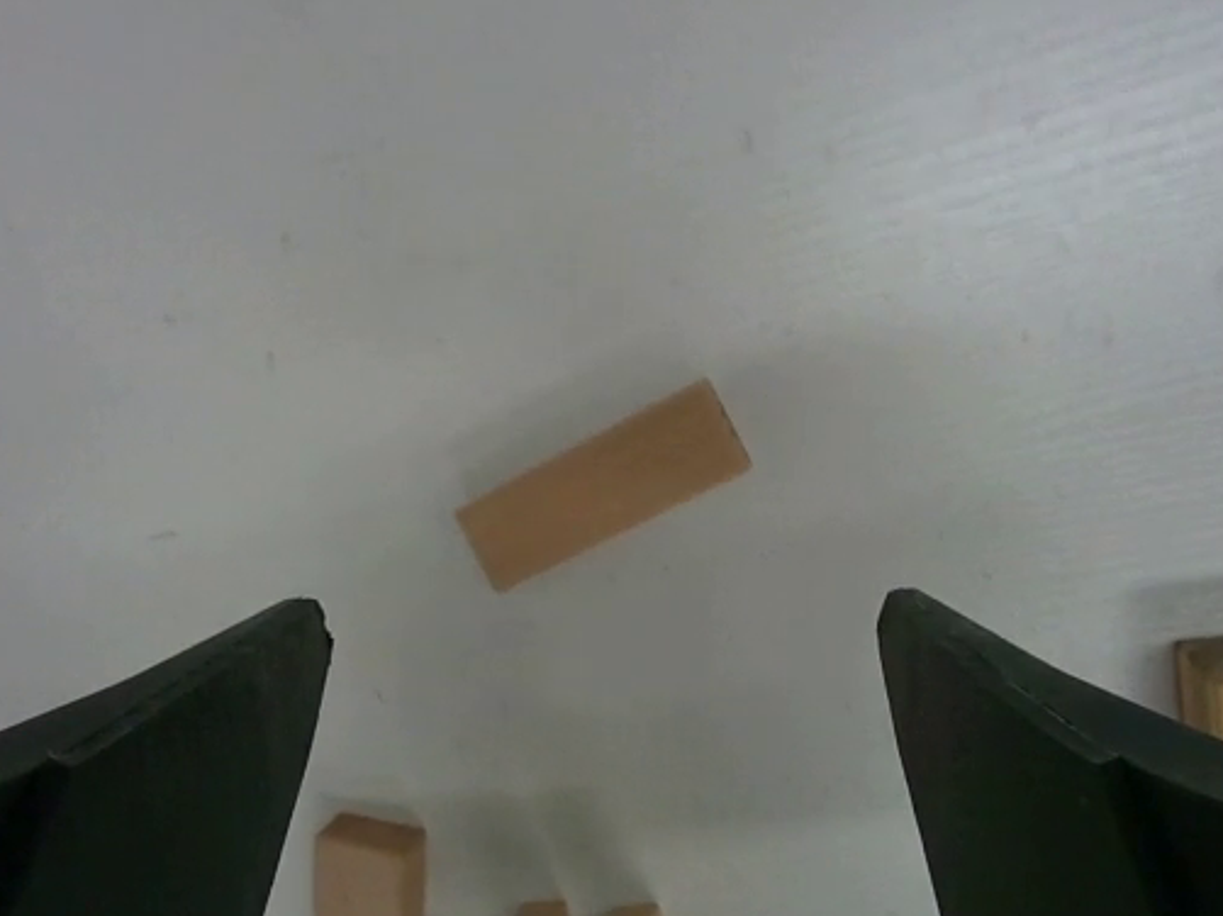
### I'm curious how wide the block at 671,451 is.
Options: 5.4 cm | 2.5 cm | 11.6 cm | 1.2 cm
2.5 cm

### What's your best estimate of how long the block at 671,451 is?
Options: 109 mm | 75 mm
75 mm

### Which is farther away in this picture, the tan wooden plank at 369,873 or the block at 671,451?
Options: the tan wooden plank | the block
the tan wooden plank

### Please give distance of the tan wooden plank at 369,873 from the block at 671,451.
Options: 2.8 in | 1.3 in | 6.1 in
6.1 in

